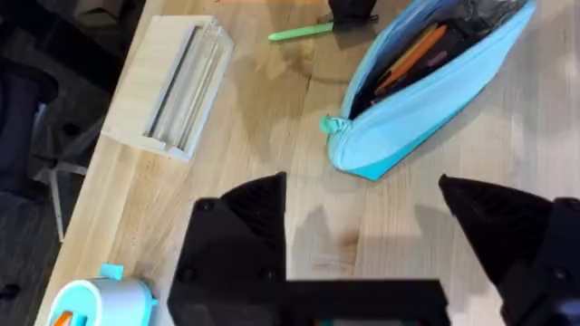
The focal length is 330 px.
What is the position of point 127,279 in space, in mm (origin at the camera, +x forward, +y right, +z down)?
(407, -197, 139)

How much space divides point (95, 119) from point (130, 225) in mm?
1530

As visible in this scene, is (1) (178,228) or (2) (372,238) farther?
(1) (178,228)

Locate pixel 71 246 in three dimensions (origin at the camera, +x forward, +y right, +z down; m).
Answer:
(0.473, -0.310, 0.115)

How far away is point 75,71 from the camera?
1.32 meters

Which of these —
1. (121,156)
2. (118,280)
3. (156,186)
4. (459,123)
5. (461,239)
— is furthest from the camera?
(121,156)

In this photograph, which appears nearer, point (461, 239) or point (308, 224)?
point (461, 239)

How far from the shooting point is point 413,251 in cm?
33.5

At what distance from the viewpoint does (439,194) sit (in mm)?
344

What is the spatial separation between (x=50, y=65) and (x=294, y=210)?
222.3 cm

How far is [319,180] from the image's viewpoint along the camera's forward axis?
38.6cm

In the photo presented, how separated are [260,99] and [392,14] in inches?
7.91

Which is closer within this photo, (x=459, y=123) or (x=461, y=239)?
(x=461, y=239)

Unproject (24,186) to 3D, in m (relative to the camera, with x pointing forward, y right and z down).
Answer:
(1.083, -0.861, 0.067)

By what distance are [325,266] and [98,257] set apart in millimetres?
314

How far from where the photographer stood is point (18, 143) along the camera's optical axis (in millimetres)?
1078

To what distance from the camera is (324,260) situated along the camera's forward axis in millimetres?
359

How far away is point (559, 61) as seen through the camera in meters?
0.35

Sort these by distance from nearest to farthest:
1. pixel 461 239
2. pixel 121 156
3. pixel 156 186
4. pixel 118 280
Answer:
pixel 461 239
pixel 118 280
pixel 156 186
pixel 121 156

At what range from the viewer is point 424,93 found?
29.1 centimetres

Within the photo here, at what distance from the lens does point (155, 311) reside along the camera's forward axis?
1.327 feet

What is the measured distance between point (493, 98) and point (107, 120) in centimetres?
47.3

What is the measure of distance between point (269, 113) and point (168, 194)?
0.572 feet
